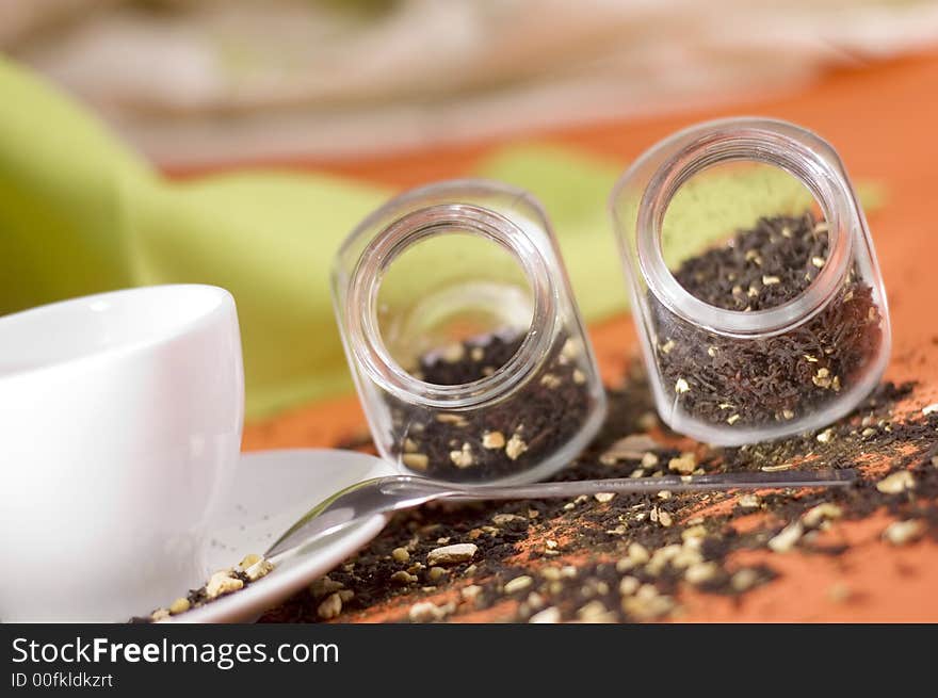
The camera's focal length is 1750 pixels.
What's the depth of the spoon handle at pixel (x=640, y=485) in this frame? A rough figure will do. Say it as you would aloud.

Four hundred millimetres.

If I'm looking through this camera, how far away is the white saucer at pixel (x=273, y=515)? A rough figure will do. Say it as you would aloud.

Four hundred twenty-one millimetres.

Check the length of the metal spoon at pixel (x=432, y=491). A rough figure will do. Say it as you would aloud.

One hundred thirty-five millimetres.

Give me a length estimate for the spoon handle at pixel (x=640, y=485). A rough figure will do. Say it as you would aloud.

One hundred six millimetres.

